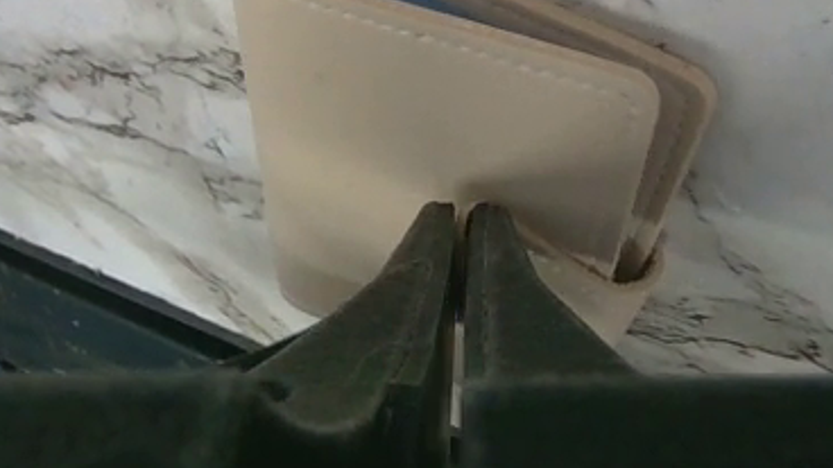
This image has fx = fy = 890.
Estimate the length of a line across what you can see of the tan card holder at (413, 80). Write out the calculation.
True size ≈ 7.7 cm
Edges: (248, 88), (659, 222)
Apparent size = √((659 − 248)² + (222 − 88)²) = 432 px
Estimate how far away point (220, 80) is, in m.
0.189
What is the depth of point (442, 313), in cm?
9.7
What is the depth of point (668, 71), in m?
0.131
